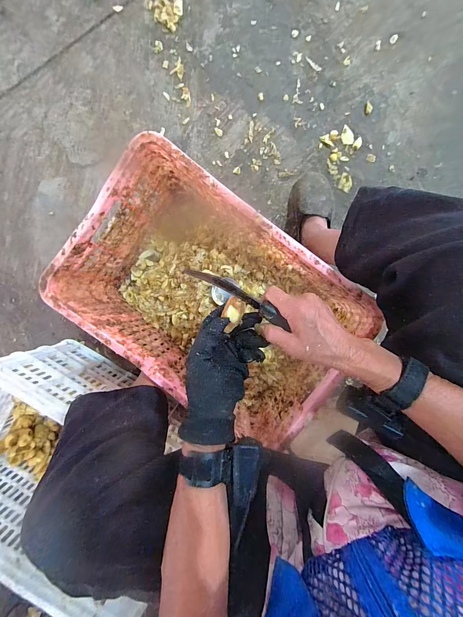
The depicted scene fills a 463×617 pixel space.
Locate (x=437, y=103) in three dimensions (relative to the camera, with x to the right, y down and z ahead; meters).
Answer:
(0.519, -0.517, 0.676)

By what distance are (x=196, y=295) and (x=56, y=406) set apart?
0.354 m

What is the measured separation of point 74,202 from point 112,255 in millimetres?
302

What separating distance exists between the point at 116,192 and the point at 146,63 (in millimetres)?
501

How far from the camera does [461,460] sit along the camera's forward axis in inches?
10.74

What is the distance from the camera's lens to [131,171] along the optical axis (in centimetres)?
47.3

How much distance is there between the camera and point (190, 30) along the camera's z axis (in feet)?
2.297

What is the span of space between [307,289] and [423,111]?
0.566 m

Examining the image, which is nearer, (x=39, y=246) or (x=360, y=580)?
(x=360, y=580)

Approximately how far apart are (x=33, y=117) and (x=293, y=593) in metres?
1.116

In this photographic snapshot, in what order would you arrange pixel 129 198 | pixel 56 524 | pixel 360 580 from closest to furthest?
pixel 360 580 → pixel 56 524 → pixel 129 198

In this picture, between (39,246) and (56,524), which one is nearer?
(56,524)

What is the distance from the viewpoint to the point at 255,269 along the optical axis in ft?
1.868

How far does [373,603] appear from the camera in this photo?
0.640 feet

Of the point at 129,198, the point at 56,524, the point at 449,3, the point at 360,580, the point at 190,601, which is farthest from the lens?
the point at 449,3

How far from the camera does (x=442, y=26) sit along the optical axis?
66.5 centimetres

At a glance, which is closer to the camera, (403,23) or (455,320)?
(455,320)

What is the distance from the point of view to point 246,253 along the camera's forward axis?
1.835ft

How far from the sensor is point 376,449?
13.94 inches

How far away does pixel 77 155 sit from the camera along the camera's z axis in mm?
735

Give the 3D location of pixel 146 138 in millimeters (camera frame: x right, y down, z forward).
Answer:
(-144, -287, 451)

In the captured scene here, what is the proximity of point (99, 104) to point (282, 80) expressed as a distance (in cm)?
49.5

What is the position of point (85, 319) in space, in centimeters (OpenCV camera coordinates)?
(-26.2, 2.0, 47.9)
